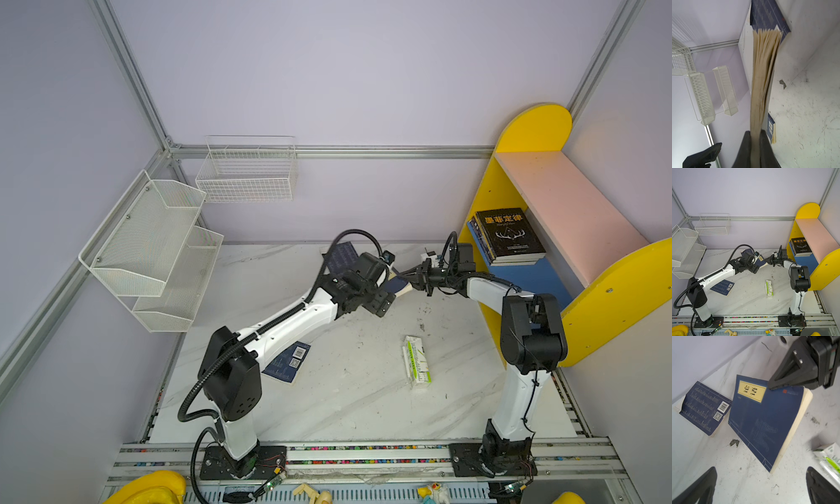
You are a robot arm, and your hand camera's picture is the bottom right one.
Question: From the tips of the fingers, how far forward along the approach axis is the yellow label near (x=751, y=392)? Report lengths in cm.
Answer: Roughly 14.6 centimeters

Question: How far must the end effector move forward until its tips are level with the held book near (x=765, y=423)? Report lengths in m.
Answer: Roughly 0.086 meters

